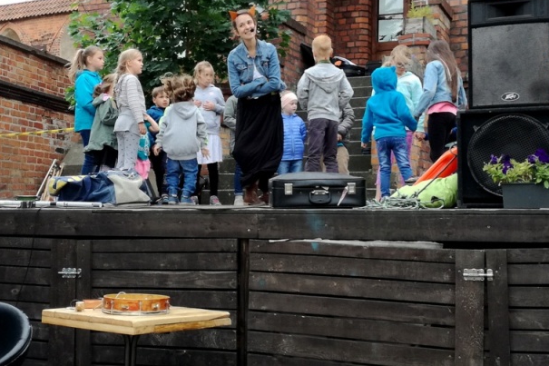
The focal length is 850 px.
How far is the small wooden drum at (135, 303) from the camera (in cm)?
482.0
